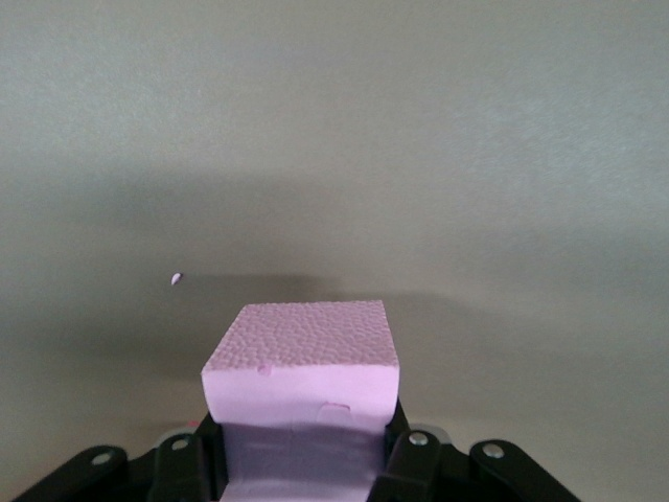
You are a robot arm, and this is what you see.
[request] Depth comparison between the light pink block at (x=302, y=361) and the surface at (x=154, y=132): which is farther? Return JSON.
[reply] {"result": "surface at (x=154, y=132)"}
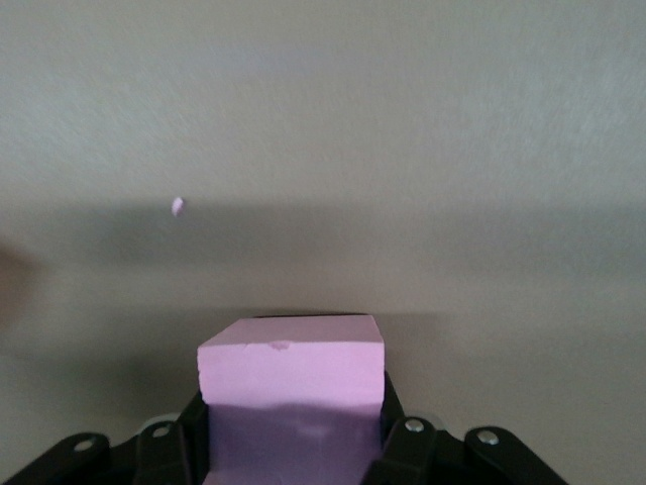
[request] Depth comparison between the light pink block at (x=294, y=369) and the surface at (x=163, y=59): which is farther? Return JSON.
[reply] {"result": "surface at (x=163, y=59)"}
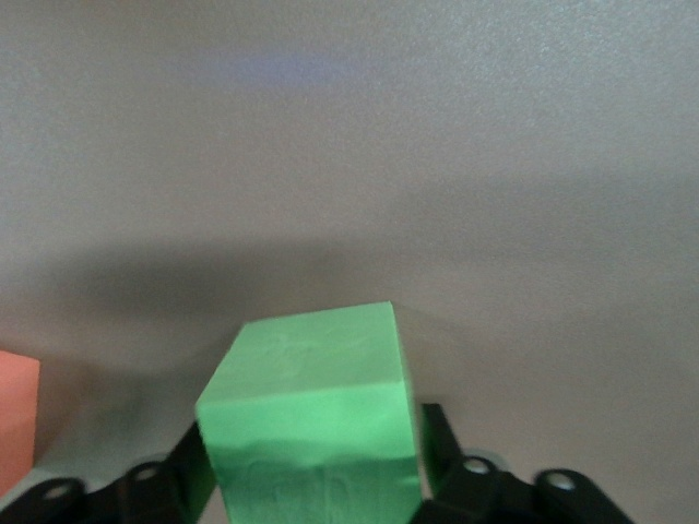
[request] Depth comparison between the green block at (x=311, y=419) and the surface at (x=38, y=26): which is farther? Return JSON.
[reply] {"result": "surface at (x=38, y=26)"}
